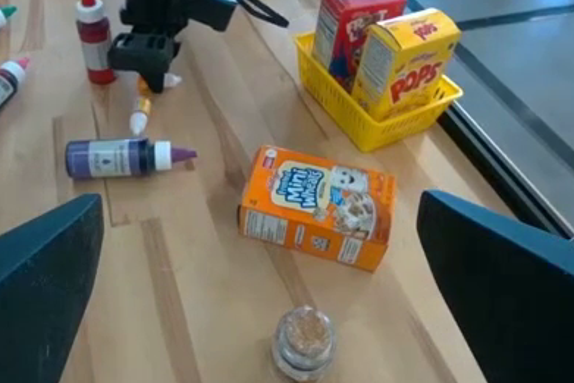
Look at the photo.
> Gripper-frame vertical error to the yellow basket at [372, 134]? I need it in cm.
10.6 centimeters down
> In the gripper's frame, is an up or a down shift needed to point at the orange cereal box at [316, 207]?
down
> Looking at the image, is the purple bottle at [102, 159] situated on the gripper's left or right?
left
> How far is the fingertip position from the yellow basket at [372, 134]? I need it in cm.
37.6 centimeters
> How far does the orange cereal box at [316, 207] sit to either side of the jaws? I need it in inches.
2.4 inches right
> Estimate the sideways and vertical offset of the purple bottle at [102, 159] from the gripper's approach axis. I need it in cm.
12.5 centimeters left / 11.8 centimeters down
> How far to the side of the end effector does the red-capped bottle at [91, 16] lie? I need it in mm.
151 millimeters left
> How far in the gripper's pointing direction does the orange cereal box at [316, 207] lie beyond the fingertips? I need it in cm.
24.8 centimeters
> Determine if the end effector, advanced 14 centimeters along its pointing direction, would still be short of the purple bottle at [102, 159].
yes
